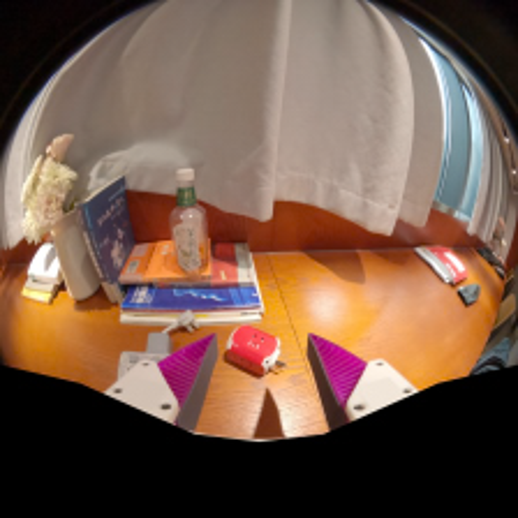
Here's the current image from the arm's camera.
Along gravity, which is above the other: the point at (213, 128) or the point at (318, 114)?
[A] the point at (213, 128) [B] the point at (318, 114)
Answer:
[B] the point at (318, 114)
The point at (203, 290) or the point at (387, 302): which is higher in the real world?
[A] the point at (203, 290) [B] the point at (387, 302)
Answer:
[A] the point at (203, 290)
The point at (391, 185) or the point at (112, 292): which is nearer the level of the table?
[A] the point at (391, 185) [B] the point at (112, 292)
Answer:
[B] the point at (112, 292)
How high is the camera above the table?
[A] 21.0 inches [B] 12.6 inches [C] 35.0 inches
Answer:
[B] 12.6 inches
